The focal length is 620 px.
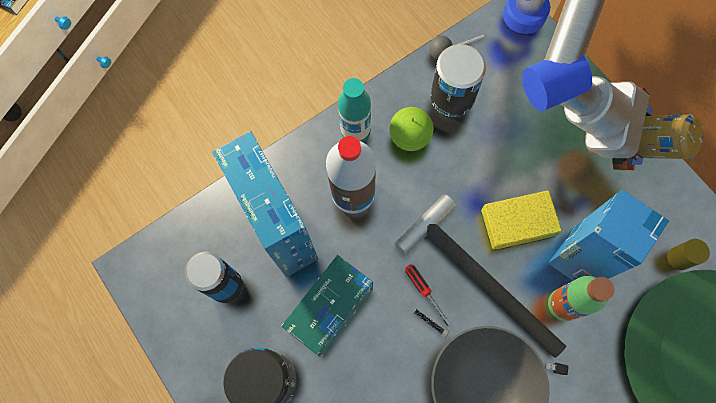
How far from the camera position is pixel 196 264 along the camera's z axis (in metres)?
0.831

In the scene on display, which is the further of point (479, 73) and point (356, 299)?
point (479, 73)

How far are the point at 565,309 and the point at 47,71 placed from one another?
4.205 ft

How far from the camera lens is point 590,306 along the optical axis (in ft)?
2.670

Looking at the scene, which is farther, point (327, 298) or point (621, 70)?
point (621, 70)

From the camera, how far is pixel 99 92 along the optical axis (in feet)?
5.810

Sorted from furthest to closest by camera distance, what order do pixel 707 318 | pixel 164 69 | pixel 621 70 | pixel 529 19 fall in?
pixel 164 69
pixel 621 70
pixel 529 19
pixel 707 318

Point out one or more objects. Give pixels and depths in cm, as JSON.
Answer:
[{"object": "plug", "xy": [558, 368], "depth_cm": 90.1}, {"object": "box", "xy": [328, 305], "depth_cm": 86.8}, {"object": "bottle", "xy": [355, 110], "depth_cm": 90.6}]

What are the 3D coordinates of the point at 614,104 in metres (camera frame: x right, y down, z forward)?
(0.323, -0.122, 0.782)

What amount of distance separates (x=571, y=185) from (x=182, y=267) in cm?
62.7

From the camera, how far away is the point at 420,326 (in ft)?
3.063

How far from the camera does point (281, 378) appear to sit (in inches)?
31.74

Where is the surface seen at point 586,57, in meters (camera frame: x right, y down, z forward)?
(0.389, -0.245, 1.056)

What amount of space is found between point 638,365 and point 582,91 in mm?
421

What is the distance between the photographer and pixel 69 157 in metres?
1.715

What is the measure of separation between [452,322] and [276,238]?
1.068ft

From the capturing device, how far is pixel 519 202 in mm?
951

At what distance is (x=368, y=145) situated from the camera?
3.341 feet
